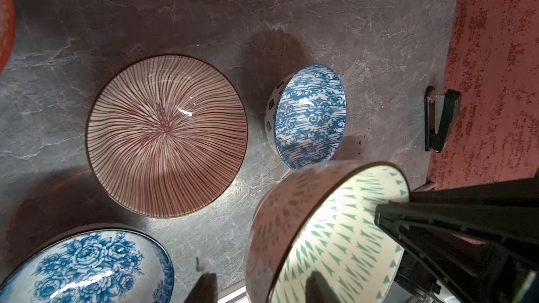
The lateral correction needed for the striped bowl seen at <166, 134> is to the left.
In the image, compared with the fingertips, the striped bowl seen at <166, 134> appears higher.
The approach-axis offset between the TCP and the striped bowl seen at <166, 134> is 13.8 centimeters.
